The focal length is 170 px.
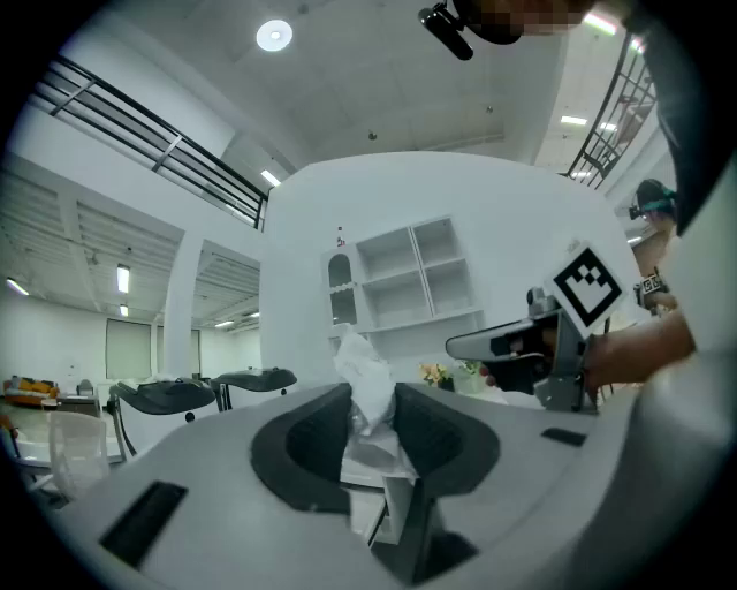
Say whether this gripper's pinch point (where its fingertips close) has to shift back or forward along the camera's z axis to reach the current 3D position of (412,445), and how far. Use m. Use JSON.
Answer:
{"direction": "back", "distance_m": 0.026}

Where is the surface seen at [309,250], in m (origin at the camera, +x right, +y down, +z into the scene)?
(-0.629, -0.458, 1.737)

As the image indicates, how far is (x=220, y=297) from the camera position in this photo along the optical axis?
342.8cm

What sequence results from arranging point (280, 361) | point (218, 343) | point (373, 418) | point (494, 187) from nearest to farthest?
point (373, 418) → point (494, 187) → point (280, 361) → point (218, 343)

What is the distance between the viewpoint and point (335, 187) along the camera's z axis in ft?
5.899

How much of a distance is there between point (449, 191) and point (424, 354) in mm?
1344

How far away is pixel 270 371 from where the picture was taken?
109.3 centimetres

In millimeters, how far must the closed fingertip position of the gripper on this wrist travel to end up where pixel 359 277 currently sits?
1083

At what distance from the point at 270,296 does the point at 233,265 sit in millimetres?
1264

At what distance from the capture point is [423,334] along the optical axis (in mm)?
1185

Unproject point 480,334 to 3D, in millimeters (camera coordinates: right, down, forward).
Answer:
(116, 42, 160)

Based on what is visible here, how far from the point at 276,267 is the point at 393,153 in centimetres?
187.8

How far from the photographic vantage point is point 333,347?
115.3cm

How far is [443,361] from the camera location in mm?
1087

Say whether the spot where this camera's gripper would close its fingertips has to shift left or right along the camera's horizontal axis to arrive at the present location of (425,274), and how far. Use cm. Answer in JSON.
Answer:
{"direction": "right", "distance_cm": 33.4}

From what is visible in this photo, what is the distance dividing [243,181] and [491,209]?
3.182 metres

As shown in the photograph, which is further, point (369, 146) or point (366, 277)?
point (369, 146)

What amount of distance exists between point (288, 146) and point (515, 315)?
16.020ft

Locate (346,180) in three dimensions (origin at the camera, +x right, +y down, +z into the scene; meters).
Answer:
(-0.264, -1.302, 1.765)

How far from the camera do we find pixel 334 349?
115.3 cm

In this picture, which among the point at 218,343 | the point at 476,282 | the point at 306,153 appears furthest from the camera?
the point at 218,343

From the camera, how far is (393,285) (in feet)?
4.146

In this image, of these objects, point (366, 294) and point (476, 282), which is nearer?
point (476, 282)

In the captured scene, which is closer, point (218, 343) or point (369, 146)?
point (369, 146)

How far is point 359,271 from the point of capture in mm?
1200

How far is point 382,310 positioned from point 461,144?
4817 mm

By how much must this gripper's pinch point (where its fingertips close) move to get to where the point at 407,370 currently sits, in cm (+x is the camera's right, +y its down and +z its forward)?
(26.4, 49.6, 106.1)
